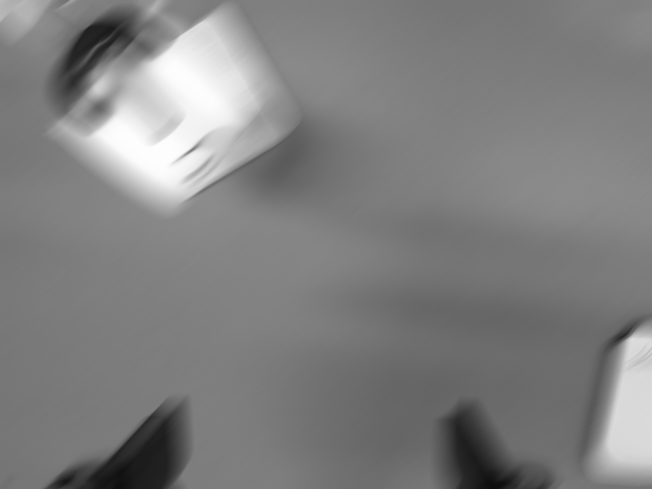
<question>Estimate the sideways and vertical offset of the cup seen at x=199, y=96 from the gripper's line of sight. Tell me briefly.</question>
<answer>Go 3.0 in left and 6.0 in up.</answer>
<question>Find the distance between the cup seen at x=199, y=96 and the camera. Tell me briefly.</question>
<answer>The cup seen at x=199, y=96 sits about 10.7 in away.</answer>
